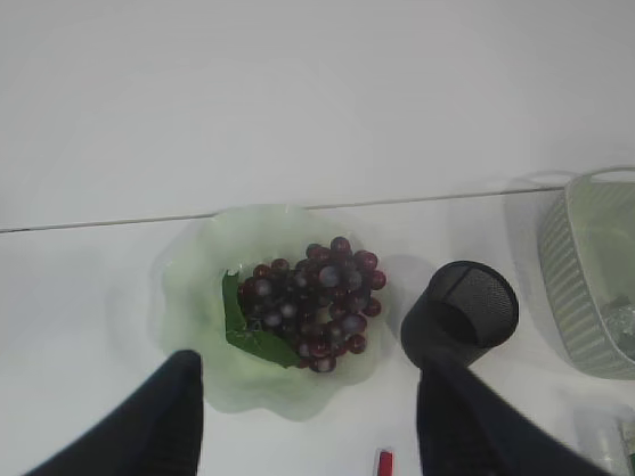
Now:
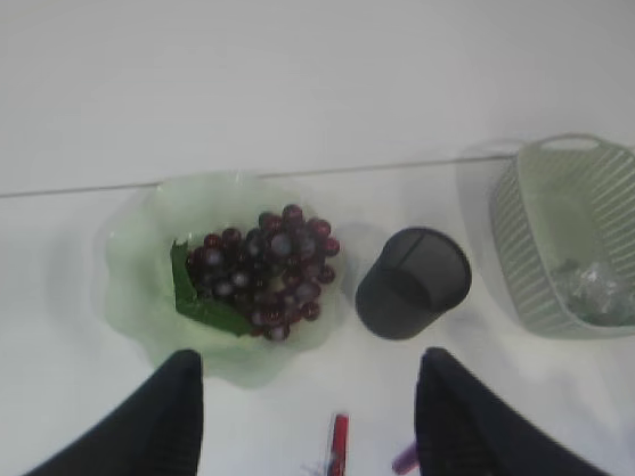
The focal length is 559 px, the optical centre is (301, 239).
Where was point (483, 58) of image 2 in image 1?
[530, 92]
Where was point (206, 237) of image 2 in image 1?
[256, 268]
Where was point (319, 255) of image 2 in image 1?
[366, 288]
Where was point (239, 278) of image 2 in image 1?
[288, 309]
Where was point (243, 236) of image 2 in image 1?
[291, 267]
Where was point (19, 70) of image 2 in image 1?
[84, 108]
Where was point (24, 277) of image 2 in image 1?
[85, 304]
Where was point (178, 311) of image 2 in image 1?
[228, 341]
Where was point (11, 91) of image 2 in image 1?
[77, 129]
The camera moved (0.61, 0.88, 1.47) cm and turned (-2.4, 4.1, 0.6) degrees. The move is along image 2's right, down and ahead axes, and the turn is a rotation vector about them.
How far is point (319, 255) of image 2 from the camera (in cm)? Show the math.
Match in image 1: (366, 288)
Lens distortion: small
Corrected for the turn = (366, 288) rotated by (2.4, -4.1, -0.6) degrees = (326, 264)
Disparity in y = 264 - 255 = 9 px, too small to triangulate
Estimated depth ≈ 49.2 cm
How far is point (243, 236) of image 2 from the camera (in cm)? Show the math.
Match in image 1: (291, 267)
Lens distortion: small
Corrected for the turn = (291, 267) rotated by (2.4, -4.1, -0.6) degrees = (251, 244)
Disparity in x = 251 - 243 = 8 px, too small to triangulate
Estimated depth ≈ 57.6 cm
